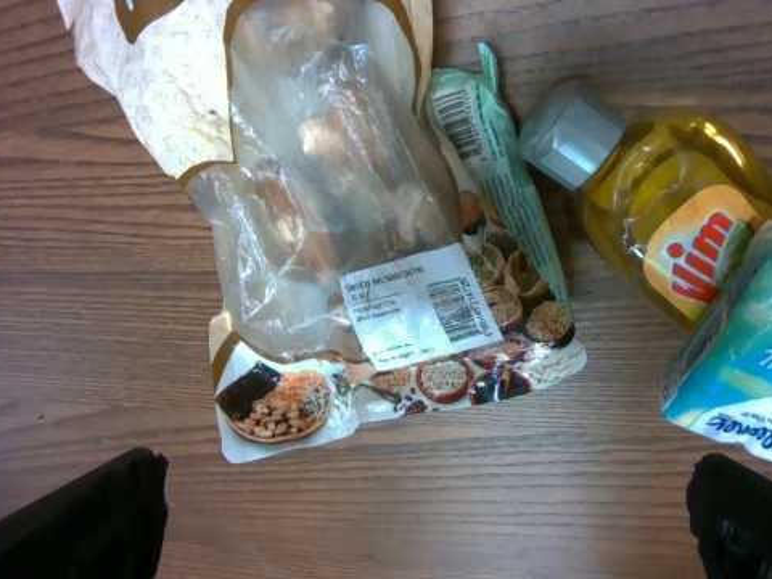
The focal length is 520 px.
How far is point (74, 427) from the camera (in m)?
0.331
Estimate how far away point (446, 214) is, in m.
0.164
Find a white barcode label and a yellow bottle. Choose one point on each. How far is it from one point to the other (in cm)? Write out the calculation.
White barcode label: at (415, 299), depth ≈ 17.5 cm
Yellow bottle: at (679, 193), depth ≈ 16.4 cm
Offset in the image plane ≈ 9.0 cm
Depth offset = 17.5 − 16.4 = 1.1 cm
Straight-line distance = √(offset in the image plane² + depth offset²) = √(9.0² + 1.1²) = 9.1 cm
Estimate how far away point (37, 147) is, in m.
0.247
